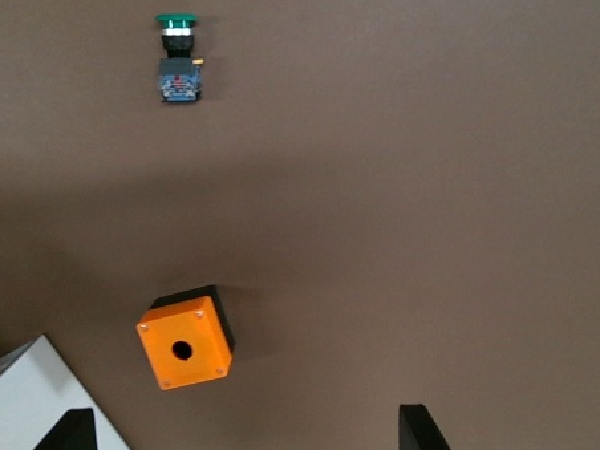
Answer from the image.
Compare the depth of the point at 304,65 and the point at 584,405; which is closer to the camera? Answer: the point at 304,65
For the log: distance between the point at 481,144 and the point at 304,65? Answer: 18.8 cm
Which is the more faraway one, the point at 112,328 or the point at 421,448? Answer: the point at 112,328
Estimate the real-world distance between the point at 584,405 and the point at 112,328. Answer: 54.2 cm
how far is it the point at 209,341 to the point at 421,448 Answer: 41.2 cm
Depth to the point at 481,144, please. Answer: 50.7 cm
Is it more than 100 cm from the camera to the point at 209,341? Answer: no
